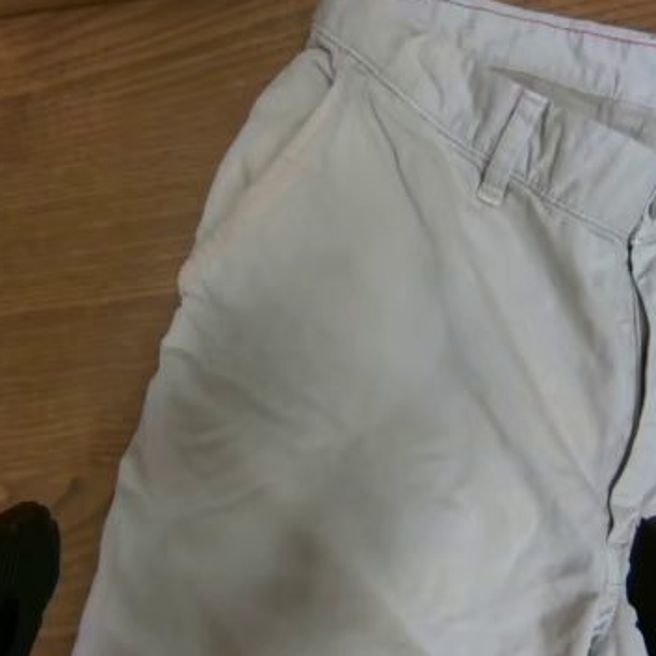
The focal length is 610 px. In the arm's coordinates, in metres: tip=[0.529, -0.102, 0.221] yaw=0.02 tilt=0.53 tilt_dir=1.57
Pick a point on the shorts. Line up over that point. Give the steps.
Shorts: at (558, 316)
Going straight down, the gripper lands at: (342, 421)
Gap right in the picture ≈ 0.116 m
Gap up in the picture ≈ 0.056 m
Picture right, in the arm's axes = (cos(yaw), sin(yaw)) = (cos(0.02), sin(0.02)) = (1.000, 0.020)
Picture up, in the arm's axes = (-sin(yaw), cos(yaw)) = (-0.020, 1.000)
Move = gap right * picture right + gap up * picture up = 0.116 * (1.000, 0.020) + 0.056 * (-0.020, 1.000) = (0.115, 0.058) m
Target = tip + move = (0.529, -0.102) + (0.115, 0.058) = (0.644, -0.044) m
Distance to move = sqrt(0.115^2 + 0.058^2) = 0.129 m
Lined up already (within 0.02 m)? 0.129 >= 0.02, so no
